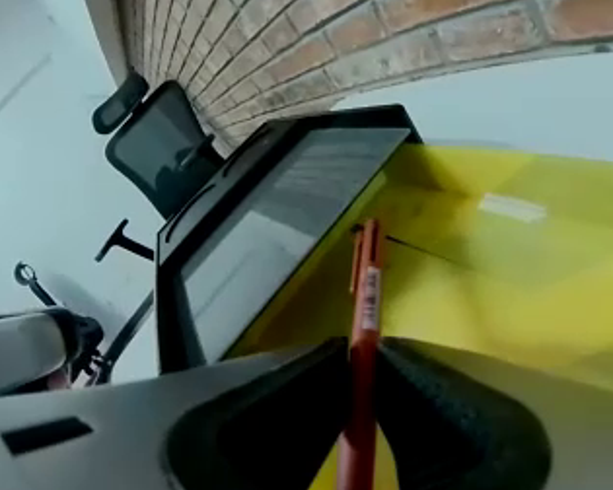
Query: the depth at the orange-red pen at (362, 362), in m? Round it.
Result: It's 0.11 meters away.
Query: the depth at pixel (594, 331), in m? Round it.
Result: It's 0.09 meters away.
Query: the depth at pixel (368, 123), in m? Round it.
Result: It's 0.19 meters away.
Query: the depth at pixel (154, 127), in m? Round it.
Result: It's 1.23 meters away.
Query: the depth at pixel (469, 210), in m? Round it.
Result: It's 0.16 meters away.
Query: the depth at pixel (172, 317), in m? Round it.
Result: It's 0.21 meters away.
